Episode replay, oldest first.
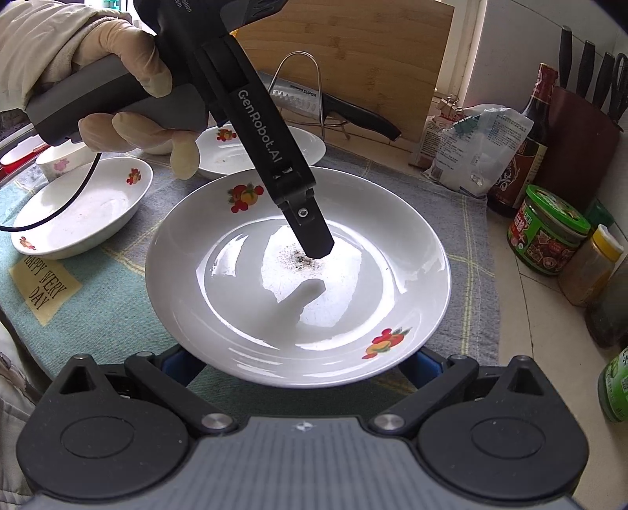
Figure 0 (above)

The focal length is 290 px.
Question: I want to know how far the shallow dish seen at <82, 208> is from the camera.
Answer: 0.262 meters

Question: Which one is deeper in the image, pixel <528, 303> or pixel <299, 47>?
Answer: Pixel <299, 47>

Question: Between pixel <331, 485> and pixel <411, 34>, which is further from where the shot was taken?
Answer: Pixel <411, 34>

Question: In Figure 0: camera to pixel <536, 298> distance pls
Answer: 0.244 meters

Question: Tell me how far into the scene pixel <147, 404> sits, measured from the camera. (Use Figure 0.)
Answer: 0.057 meters

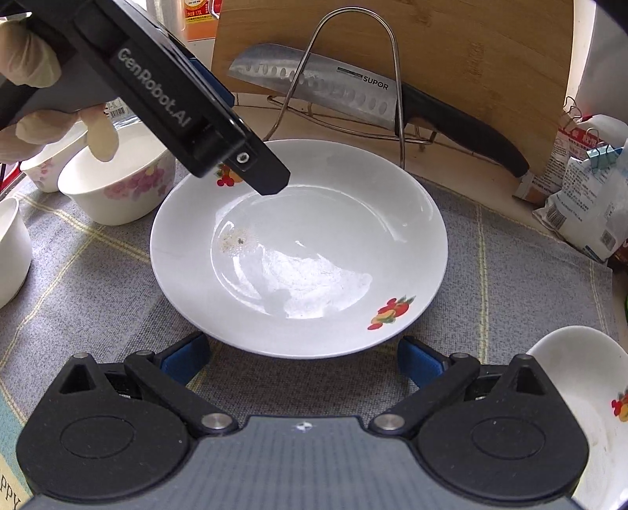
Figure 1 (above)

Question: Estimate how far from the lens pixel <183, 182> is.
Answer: 0.188 meters

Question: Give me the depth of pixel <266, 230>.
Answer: 0.197 meters

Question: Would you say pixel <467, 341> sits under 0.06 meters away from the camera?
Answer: No

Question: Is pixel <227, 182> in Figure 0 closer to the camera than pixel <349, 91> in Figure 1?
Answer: Yes

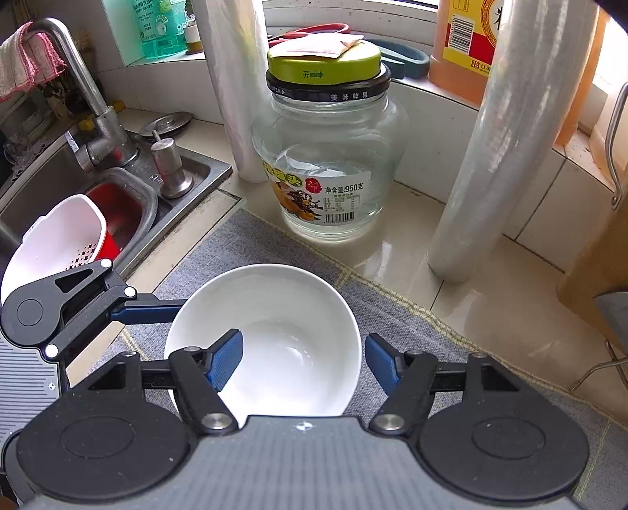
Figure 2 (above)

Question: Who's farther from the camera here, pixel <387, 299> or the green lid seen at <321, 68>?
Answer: Pixel <387, 299>

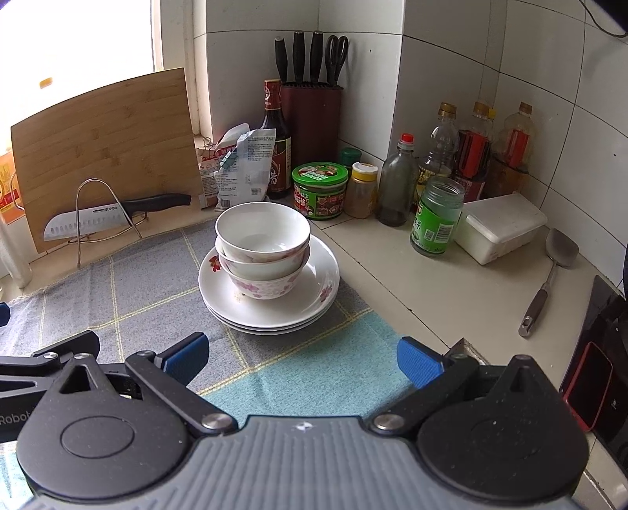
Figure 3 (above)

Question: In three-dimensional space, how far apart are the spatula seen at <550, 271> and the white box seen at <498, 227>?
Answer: 0.201 meters

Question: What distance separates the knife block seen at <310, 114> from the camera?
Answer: 0.515 meters

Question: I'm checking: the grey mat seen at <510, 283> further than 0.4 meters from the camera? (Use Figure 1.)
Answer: No

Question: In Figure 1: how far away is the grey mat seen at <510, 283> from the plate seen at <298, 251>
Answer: 0.160 meters

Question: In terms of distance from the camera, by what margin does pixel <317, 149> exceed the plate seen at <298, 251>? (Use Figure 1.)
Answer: 0.038 meters

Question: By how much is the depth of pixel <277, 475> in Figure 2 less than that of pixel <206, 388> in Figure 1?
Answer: 0.095 meters

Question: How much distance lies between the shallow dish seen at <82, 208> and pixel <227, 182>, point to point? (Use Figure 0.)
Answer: 0.222 meters

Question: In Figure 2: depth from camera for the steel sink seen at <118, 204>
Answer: 0.326 meters

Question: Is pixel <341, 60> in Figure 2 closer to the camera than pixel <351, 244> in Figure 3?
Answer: Yes

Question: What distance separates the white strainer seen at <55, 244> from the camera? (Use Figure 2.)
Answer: 0.324 meters

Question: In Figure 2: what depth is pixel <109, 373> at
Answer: 0.070 meters

